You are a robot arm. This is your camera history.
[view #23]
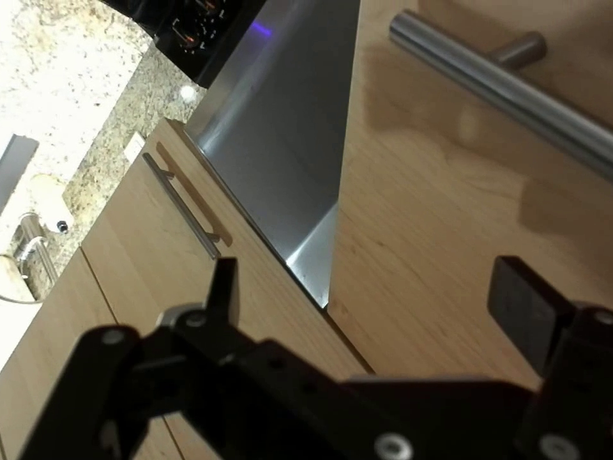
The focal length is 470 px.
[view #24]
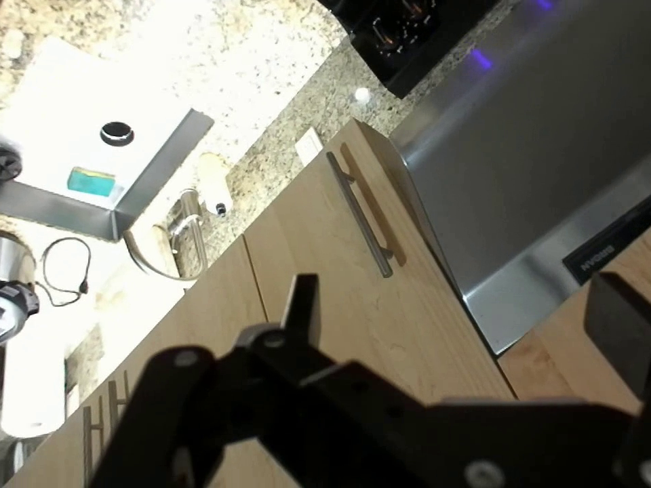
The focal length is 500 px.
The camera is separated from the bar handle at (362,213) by 56.9 cm.
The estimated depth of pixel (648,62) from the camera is 33.8 cm.
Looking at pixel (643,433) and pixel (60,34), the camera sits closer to pixel (643,433).
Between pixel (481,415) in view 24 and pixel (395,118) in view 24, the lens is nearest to pixel (481,415) in view 24.
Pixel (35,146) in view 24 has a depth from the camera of 137.5 cm.
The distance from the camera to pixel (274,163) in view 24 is 127.4 cm.
